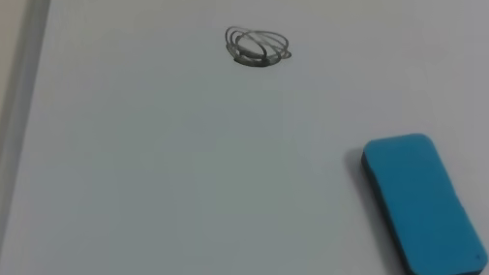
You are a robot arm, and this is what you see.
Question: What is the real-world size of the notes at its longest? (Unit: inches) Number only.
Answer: 2.5

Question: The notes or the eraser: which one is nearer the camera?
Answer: eraser

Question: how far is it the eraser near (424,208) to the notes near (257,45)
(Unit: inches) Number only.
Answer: 9.1

